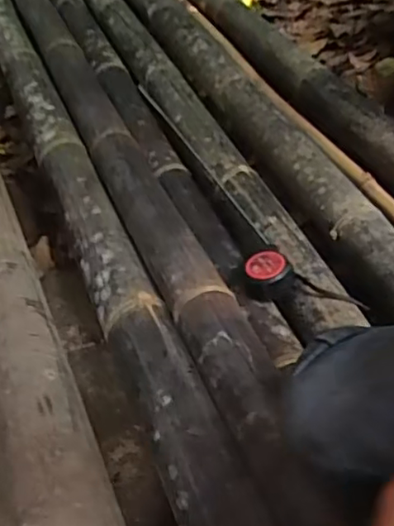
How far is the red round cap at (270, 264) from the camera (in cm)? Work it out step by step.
Edges: (243, 268), (291, 268)
True size ≈ 6.8 cm
Size in the image = 291 − 243 = 48 px
Focal length ≈ 600 px
Distance from the camera = focal length × true size / size in the image = 600 × 6.8 / 48 = 85.0 cm
